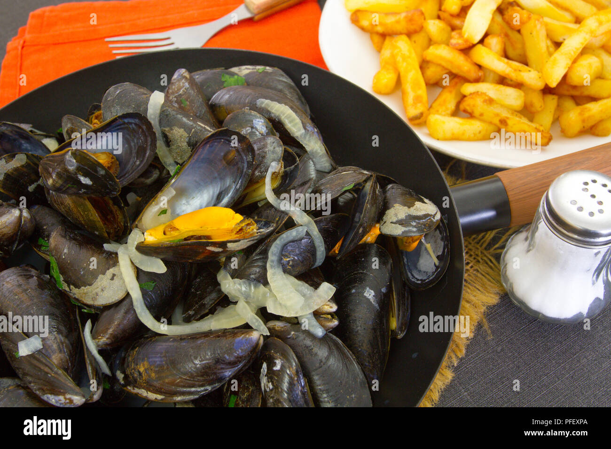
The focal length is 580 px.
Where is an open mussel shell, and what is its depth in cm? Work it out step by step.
Position in the image: (185, 363)
Edges: (116, 377), (260, 347)
Size in pixels = sqrt((260 - 116)**2 + (377 - 347)**2) = 147 px
Actual size ~ 6.0 cm
Distance = focal length * actual size / size in pixels = 580 * 6.0 / 147 = 23.7 cm
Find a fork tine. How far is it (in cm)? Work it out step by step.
Position in the image: (142, 44)
Edges: (108, 46), (173, 42)
Size in pixels = sqrt((173 - 108)**2 + (46 - 42)**2) = 65 px
Actual size ~ 4.6 cm
Distance = focal length * actual size / size in pixels = 580 * 4.6 / 65 = 41.0 cm
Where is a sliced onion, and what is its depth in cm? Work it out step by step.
Position in the image: (295, 215)
Edges: (266, 175), (325, 256)
Size in pixels = sqrt((325 - 266)**2 + (256 - 175)**2) = 100 px
Actual size ~ 4.4 cm
Distance = focal length * actual size / size in pixels = 580 * 4.4 / 100 = 25.5 cm
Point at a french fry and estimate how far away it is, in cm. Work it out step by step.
Position in the image: (502, 117)
Edges: (463, 98), (551, 138)
Size in pixels = sqrt((551 - 463)**2 + (138 - 98)**2) = 97 px
Actual size ~ 5.6 cm
Distance = focal length * actual size / size in pixels = 580 * 5.6 / 97 = 33.5 cm
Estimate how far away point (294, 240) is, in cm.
25.2
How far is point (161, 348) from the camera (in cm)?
23.8
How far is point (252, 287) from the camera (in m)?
0.246
